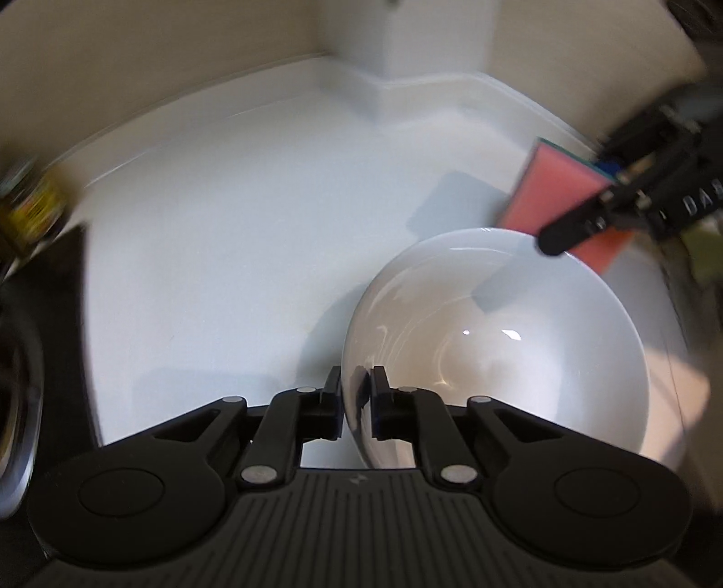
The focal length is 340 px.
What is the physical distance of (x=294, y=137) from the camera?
13.45 inches

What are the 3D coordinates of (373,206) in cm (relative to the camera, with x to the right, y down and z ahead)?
(1.0, -7.4, 28.6)

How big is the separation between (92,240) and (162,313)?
0.494ft

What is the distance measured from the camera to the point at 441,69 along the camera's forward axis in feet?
0.98

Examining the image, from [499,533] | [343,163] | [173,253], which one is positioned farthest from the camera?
[343,163]

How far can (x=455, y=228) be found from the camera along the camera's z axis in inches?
10.82

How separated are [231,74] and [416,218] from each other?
0.959ft

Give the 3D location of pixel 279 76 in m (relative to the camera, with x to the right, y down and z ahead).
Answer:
(-0.101, -0.272, 0.358)

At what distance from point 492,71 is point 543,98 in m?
0.08

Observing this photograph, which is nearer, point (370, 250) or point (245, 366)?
point (245, 366)

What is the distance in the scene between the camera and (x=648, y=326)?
224 millimetres

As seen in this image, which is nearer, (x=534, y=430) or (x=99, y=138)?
(x=534, y=430)

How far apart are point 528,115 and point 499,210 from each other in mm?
116

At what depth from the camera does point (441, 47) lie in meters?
0.28

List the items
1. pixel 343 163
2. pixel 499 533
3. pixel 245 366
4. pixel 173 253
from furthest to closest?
pixel 343 163 > pixel 173 253 > pixel 245 366 > pixel 499 533

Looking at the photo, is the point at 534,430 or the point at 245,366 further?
the point at 245,366

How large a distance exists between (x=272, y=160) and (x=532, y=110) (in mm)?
269

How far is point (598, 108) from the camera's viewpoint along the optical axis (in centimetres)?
21.5

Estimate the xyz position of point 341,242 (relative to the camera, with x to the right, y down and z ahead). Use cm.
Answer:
(-1.6, -4.0, 26.4)

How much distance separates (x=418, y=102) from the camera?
1.038ft

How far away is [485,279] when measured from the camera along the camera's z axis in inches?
7.41

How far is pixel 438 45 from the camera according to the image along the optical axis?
10.72 inches

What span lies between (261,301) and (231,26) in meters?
0.32
